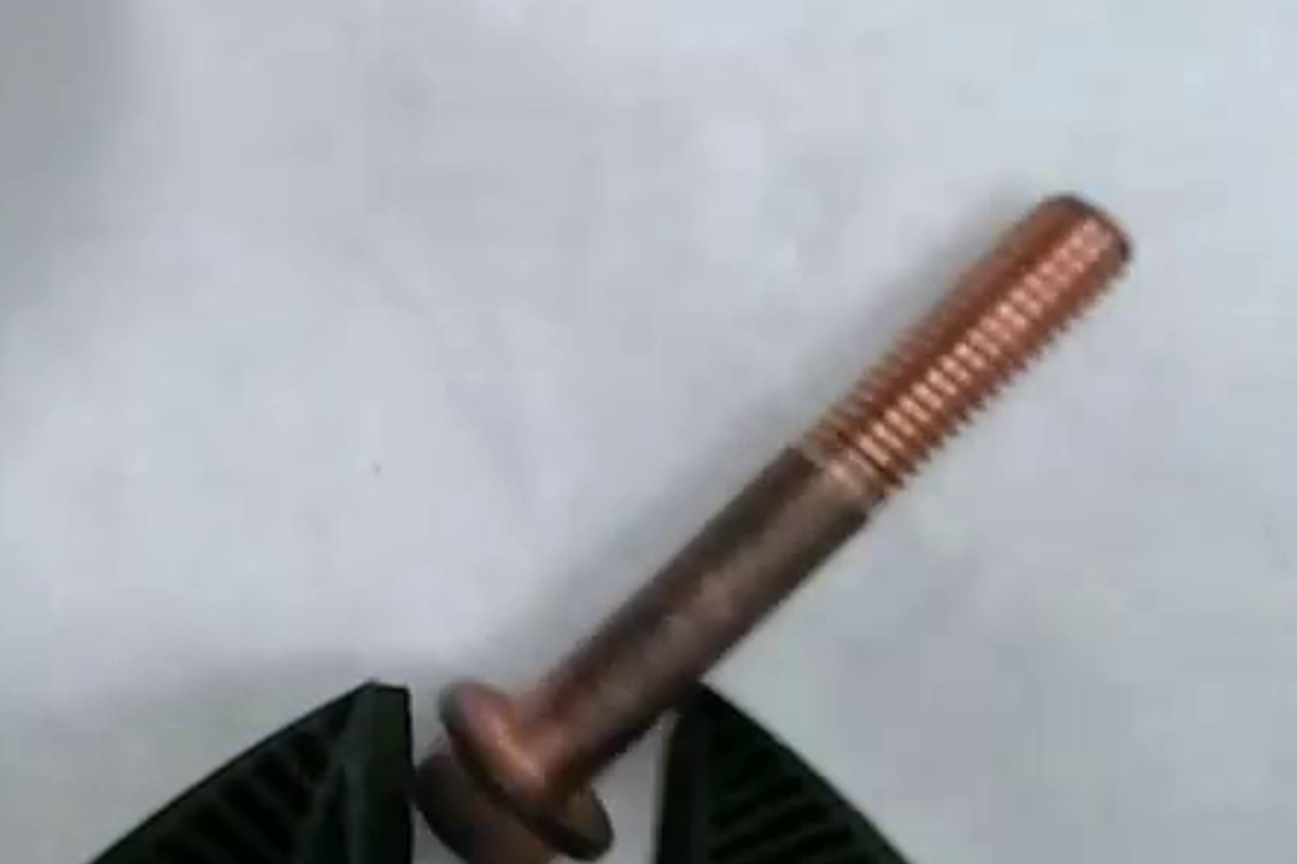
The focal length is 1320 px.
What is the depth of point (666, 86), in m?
0.11
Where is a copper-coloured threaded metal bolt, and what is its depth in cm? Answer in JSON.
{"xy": [768, 528], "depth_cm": 12.1}
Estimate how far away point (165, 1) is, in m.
0.11
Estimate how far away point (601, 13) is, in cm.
11.2
